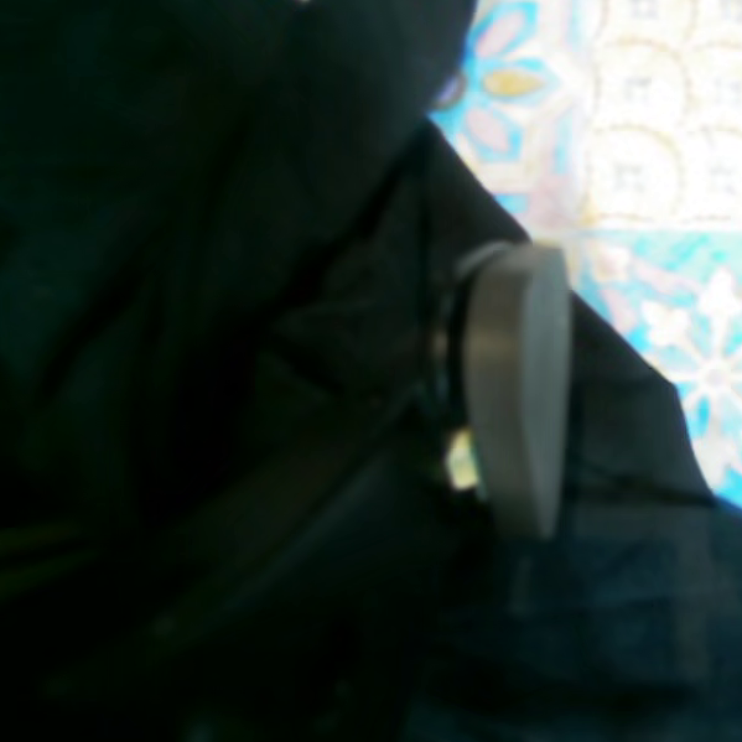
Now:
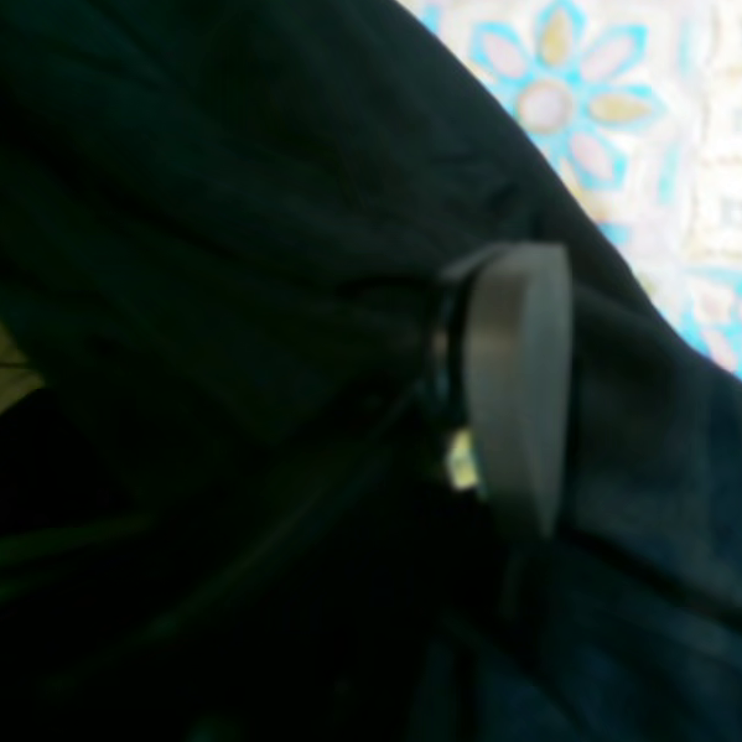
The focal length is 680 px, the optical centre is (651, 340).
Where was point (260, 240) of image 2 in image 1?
[164, 223]
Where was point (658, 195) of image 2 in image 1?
[553, 163]
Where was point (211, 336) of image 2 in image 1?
[120, 317]
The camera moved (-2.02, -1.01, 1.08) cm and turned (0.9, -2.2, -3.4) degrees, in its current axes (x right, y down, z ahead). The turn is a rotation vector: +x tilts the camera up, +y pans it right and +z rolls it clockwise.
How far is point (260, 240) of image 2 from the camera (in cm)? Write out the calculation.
In image 1: (164, 223)
Lens distortion: small
With the camera's turn undone = (164, 223) rotated by (-0.9, 2.2, 3.4) degrees = (211, 210)
Disparity in x = 211 - 260 = -49 px
Pixels from centre = 211 - 651 = -440 px
Depth = (focal length * move right - pixels from centre * move ahead) / disparity = (680 * (-2.02) - (-440) * 1.08) / (-49) = (-1373.6 - (-475.2)) / (-49) = -898.4 / (-49) = 18.3 cm
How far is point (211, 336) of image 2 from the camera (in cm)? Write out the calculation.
In image 1: (120, 317)
Lens distortion: small
With the camera's turn undone = (120, 317) rotated by (-0.9, 2.2, 3.4) degrees = (163, 298)
Disparity in x = 163 - 211 = -48 px
Pixels from centre = 163 - 651 = -488 px
Depth = (focal length * move right - pixels from centre * move ahead) / disparity = (680 * (-2.02) - (-488) * 1.08) / (-48) = (-1373.6 - (-527.04)) / (-48) = -846.56 / (-48) = 17.6 cm
